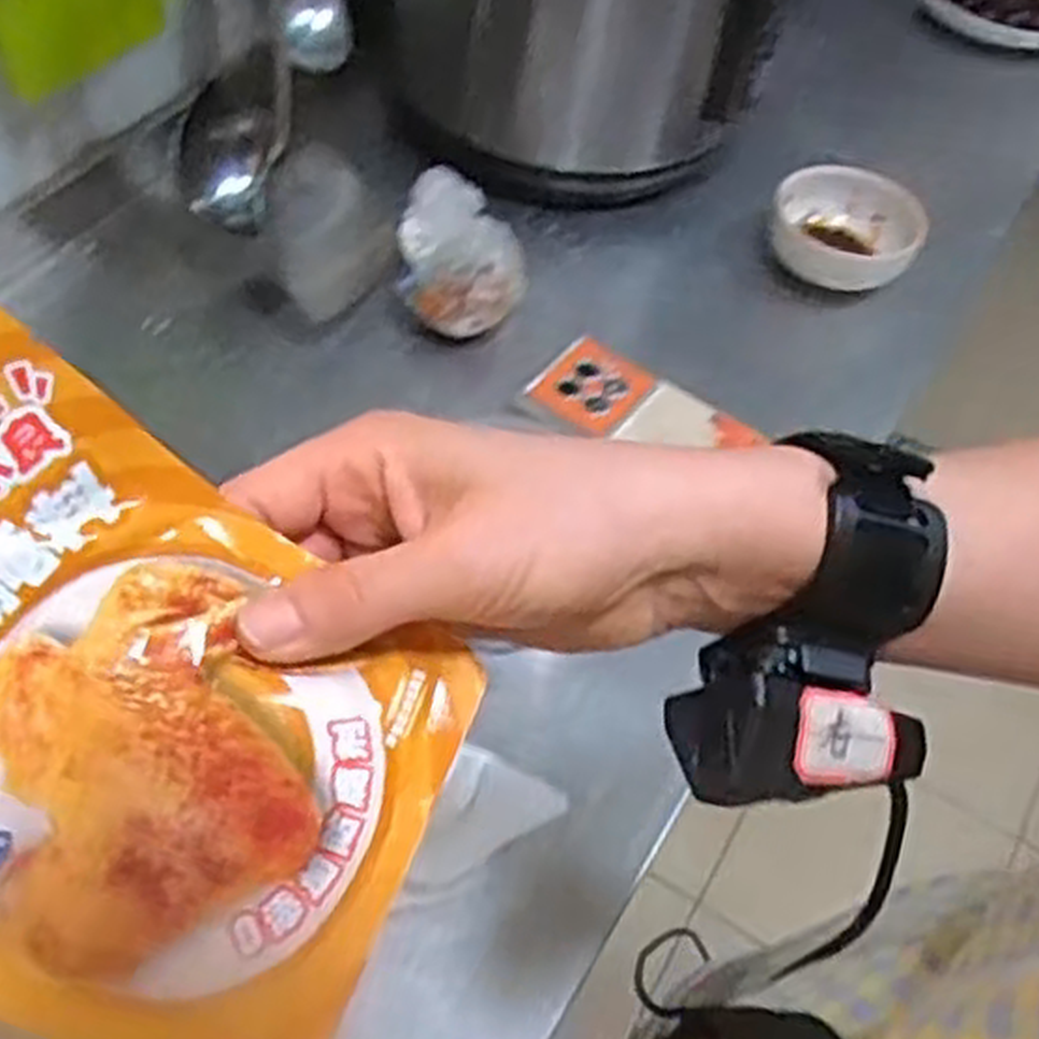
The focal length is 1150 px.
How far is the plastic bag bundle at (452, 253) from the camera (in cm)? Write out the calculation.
Opposite edges: (451, 169), (451, 343)
Physical span ~ 10.5 cm
Apparent span = 343 - 169 = 174 px
Depth = focal length * physical span / apparent span = 1150 * 10.5 / 174 = 69.4 cm
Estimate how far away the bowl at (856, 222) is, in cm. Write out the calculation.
Opposite edges: (765, 231), (927, 230)
Physical span ~ 11.1 cm
Apparent span = sqrt((927 - 765)**2 + (231 - 230)**2) = 162 px
Depth = focal length * physical span / apparent span = 1150 * 11.1 / 162 = 78.8 cm
